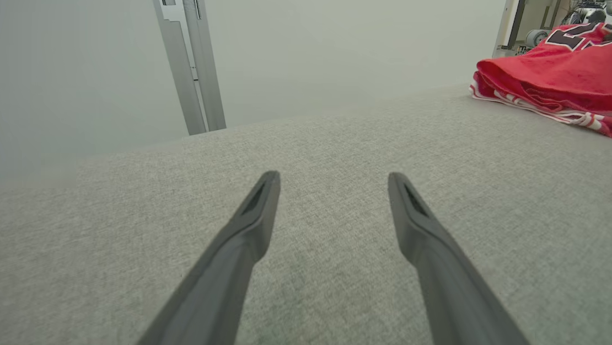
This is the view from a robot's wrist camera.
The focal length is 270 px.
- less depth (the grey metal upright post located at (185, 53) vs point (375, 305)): point (375, 305)
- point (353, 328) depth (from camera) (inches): 4.0
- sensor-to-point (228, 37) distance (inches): 20.7
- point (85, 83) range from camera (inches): 18.3
